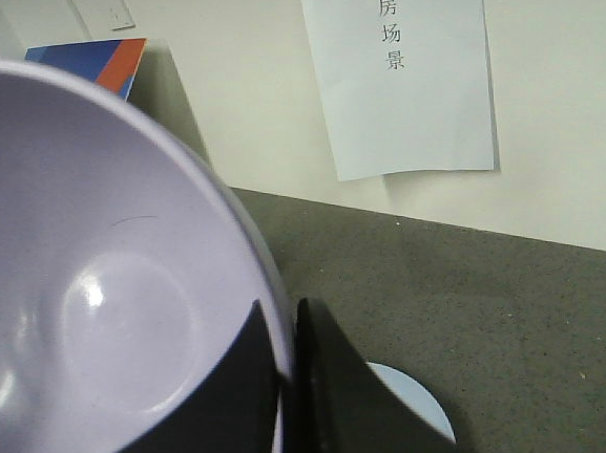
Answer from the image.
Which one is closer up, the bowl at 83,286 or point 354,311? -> It's the bowl at 83,286.
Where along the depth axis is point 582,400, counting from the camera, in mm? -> Depth: 500 mm.
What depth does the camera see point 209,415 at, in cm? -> Its depth is about 7.2 cm.
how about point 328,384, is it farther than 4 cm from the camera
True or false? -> true
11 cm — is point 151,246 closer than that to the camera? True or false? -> false
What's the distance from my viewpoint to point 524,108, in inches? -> 25.0 in.
